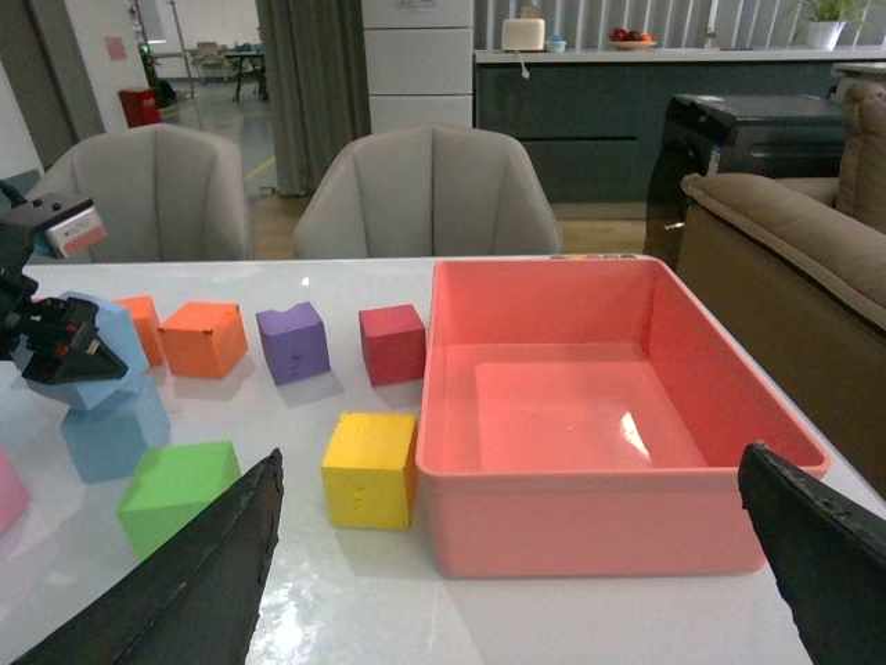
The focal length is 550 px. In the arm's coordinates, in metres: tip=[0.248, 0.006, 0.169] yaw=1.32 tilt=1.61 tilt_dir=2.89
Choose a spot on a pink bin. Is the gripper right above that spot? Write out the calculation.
Pink bin: at (582, 527)
Going straight down, the gripper lands: below the picture
Gap right in the picture: about 0.073 m
Gap up in the picture: about 0.171 m
Picture right, in the arm's axes = (cos(yaw), sin(yaw)) = (cos(1.32), sin(1.32)) = (0.248, 0.969)
Picture up, in the arm's axes = (-sin(yaw), cos(yaw)) = (-0.969, 0.248)
Move = gap right * picture right + gap up * picture up = 0.073 * (0.248, 0.969) + 0.171 * (-0.969, 0.248) = (-0.148, 0.113) m
Goal = tip + move = (0.248, 0.006) + (-0.148, 0.113) = (0.100, 0.119) m
Length of the move = sqrt((-0.148)^2 + 0.113^2) = 0.186 m
Lined up (within 0.02 m)? 0.186 >= 0.02, so no
